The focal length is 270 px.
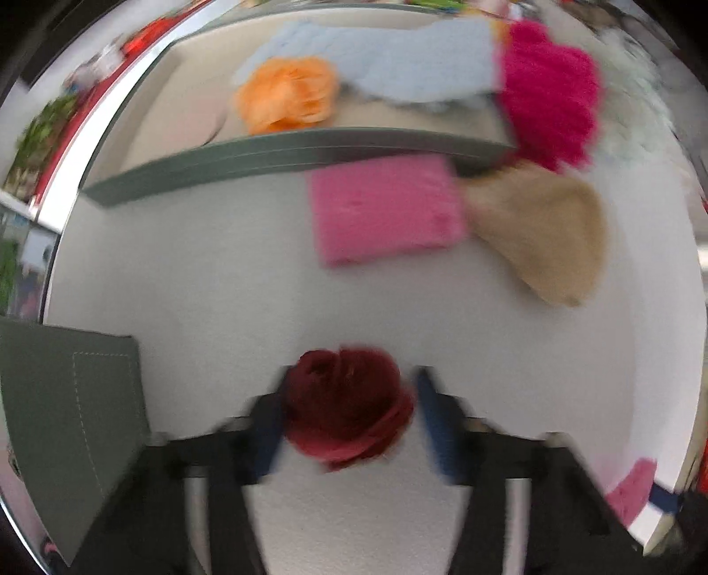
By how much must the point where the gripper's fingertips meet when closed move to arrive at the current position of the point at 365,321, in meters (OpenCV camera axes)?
(0.005, -0.026, 0.002)

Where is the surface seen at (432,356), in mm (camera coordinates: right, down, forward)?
(37, 26, 130)

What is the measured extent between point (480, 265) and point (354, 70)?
0.165 m

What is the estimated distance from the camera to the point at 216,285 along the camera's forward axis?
0.135 m

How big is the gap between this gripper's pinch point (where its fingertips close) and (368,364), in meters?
0.026

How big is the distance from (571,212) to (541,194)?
1.9 cm

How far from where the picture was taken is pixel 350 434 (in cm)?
9.2

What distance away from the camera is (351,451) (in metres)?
0.089

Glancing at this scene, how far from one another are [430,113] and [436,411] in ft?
0.552

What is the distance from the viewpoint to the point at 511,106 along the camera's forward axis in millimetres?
110

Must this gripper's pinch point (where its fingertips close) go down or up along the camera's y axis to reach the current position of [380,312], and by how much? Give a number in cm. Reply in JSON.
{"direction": "up", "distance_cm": 3.0}

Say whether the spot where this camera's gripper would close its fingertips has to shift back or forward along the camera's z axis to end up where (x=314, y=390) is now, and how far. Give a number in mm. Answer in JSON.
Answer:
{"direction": "back", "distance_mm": 31}

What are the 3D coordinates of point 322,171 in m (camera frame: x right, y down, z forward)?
(-0.018, -0.068, 0.128)

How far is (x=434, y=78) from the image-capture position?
0.455 ft

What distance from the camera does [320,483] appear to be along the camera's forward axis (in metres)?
0.119

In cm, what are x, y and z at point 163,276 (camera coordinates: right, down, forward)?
(-11.7, -1.6, 13.6)

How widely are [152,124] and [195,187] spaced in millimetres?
112

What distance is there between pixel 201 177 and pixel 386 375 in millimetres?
155

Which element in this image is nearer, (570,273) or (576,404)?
(570,273)

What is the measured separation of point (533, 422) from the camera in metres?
0.124

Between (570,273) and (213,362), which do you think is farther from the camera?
(213,362)

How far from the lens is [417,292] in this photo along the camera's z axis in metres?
0.135

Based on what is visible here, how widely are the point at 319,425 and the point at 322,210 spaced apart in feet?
0.311

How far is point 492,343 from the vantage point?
0.430 feet
